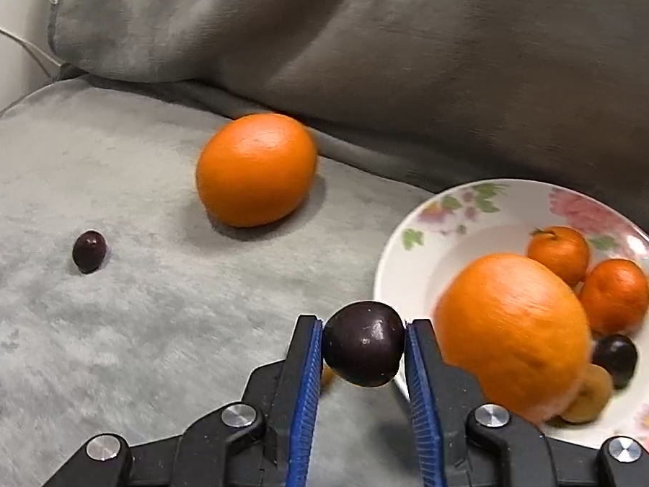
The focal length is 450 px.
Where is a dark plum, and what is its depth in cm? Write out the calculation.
Location: (364, 335)
Edge pixels: (358, 384), (367, 301)
Apparent span = sqrt((367 - 358)^2 + (384 - 301)^2) = 83 px
Real span: about 2.4 cm
Depth = focal length * real span / apparent span = 450 * 2.4 / 83 = 13.0 cm
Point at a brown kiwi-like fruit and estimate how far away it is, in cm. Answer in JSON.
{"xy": [597, 387], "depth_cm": 16.5}
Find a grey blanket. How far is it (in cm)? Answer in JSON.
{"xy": [409, 6], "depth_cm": 22.6}
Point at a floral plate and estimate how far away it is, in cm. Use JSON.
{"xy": [484, 217], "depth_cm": 25.0}
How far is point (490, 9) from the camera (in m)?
0.20
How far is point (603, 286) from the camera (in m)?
0.20
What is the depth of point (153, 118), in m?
0.34
